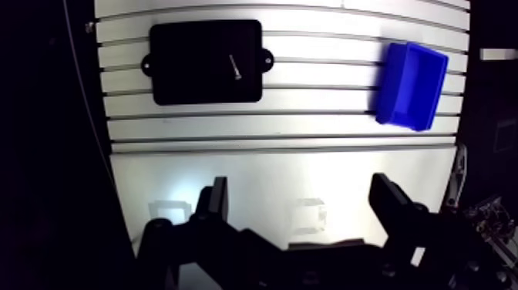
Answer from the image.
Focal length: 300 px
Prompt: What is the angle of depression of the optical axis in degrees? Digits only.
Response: 70

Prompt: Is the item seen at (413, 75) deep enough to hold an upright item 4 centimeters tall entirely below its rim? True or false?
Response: True

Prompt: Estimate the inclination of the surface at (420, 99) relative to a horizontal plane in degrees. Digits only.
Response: 80

